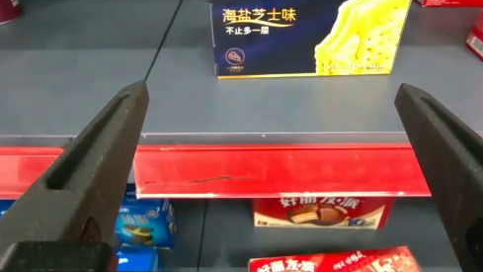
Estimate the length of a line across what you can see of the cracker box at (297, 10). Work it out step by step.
Real size ≈ 15.6 cm
Opposite edges: (211, 13), (408, 8)
Size in the image = √((408 - 211)² + (13 - 8)²) = 197 px
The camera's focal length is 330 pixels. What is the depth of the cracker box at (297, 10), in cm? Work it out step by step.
Depth = focal length × real size / size in the image = 330 × 15.6 / 197 = 26.1 cm
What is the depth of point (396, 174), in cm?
23.0
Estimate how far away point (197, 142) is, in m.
0.234
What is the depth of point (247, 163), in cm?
22.6
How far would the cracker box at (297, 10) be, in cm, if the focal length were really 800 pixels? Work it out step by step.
Depth = focal length × real size / size in the image = 800 × 15.6 / 197 = 63.4 cm
